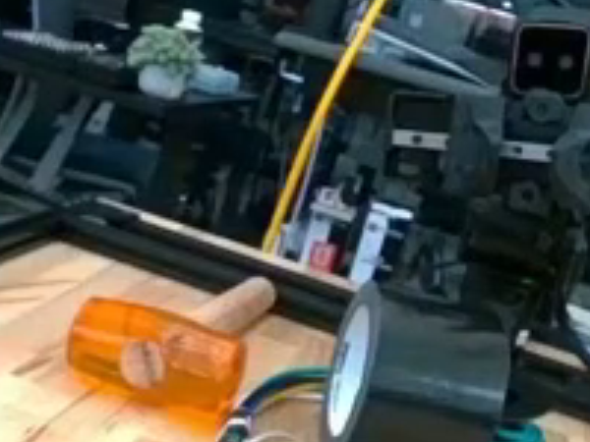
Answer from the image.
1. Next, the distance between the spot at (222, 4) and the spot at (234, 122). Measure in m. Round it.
1.45 m
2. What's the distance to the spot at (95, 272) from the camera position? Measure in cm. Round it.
74 cm
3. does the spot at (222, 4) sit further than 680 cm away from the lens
no
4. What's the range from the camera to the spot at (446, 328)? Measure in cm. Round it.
52 cm
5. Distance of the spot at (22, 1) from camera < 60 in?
no
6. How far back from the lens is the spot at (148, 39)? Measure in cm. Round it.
212 cm
